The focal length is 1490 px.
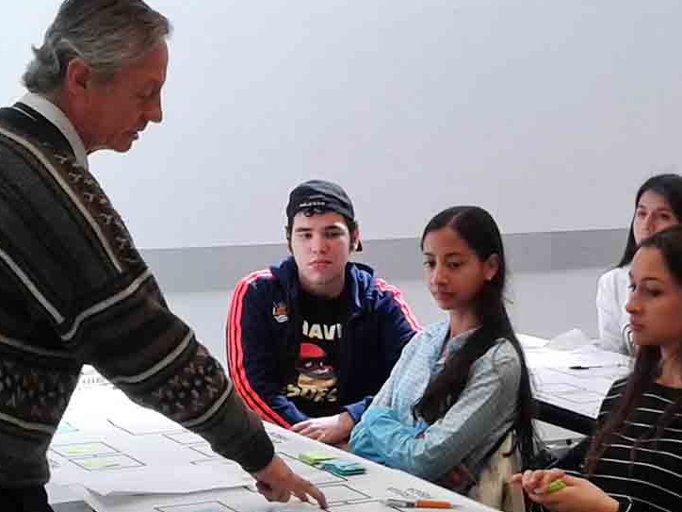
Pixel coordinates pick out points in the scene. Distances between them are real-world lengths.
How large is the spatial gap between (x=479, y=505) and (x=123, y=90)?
0.99 metres

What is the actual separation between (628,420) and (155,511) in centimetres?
88

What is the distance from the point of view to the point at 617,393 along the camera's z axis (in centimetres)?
288

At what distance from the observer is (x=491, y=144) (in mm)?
6034

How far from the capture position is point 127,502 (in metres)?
2.79

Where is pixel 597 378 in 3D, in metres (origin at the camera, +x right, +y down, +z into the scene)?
(0.76, 0.36, 4.36)

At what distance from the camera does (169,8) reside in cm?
533

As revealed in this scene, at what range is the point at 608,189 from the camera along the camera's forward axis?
6.30 metres

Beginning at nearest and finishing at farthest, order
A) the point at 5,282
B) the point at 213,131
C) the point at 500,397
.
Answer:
the point at 5,282, the point at 500,397, the point at 213,131

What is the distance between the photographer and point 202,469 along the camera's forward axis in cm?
306

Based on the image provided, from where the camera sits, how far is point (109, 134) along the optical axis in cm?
244

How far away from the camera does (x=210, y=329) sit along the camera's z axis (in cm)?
554

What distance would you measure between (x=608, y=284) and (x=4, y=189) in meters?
3.05

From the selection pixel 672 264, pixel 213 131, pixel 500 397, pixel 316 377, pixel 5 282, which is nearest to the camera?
pixel 5 282

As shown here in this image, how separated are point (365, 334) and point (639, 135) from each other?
2.69m

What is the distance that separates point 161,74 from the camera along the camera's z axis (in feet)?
8.05

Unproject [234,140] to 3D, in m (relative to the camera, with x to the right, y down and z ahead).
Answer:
(-0.38, -0.41, 5.49)

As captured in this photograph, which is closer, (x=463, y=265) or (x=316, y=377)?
(x=463, y=265)

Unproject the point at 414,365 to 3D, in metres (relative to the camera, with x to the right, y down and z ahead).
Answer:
(0.17, 0.25, 3.44)

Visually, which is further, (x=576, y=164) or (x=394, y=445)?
(x=576, y=164)

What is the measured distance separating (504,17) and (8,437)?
4.10 meters

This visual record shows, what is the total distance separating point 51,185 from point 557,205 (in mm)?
4174
